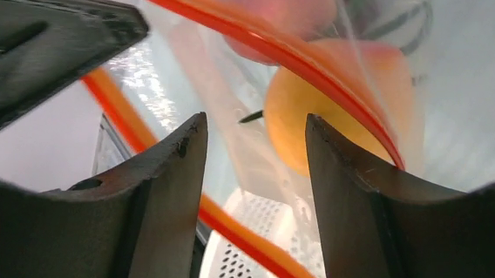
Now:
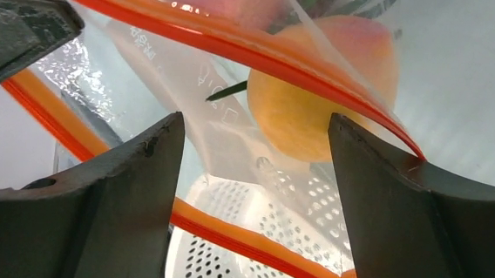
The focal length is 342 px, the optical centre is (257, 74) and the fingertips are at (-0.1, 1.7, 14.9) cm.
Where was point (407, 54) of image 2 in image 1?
[441, 74]
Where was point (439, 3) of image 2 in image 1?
[475, 25]
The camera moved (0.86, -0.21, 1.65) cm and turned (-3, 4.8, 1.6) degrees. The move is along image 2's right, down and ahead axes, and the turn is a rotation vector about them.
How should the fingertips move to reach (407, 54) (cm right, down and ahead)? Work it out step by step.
Match in image 1: (441, 74)
Lens distortion: small
With the camera's turn undone = (441, 74) rotated by (3, -4.8, -1.6) degrees = (406, 52)
Disparity in y = 52 - 54 = -2 px, too small to triangulate
Estimated depth ~ 25.7 cm
Right of the camera = (x - centre x) * depth / focal length = (407 - 257) * 25.7 / 342 = 11.3 cm
Down from the camera = (y - centre y) * depth / focal length = (54 - 74) * 25.7 / 342 = -1.5 cm
Offset = (right, down, depth) - fingertips = (11.3, -1.5, 25.7) - (-0.1, 1.7, 14.9) = (11.4, -3.2, 10.8) cm
Between the fingers? no
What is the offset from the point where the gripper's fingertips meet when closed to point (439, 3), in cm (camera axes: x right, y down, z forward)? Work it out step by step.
Match in image 1: (475, 25)
Lens distortion: small
With the camera's turn undone = (475, 25) rotated by (3, -4.8, -1.6) degrees = (437, 4)
Disparity in x = 437 - 439 = -2 px, too small to triangulate
Estimated depth ~ 24.0 cm
Right of the camera ~ 12.9 cm
Down from the camera ~ -5.1 cm
Offset = (right, down, depth) - fingertips = (12.9, -5.1, 24.0) - (-0.1, 1.7, 14.9) = (13.0, -6.8, 9.1) cm
Between the fingers? no
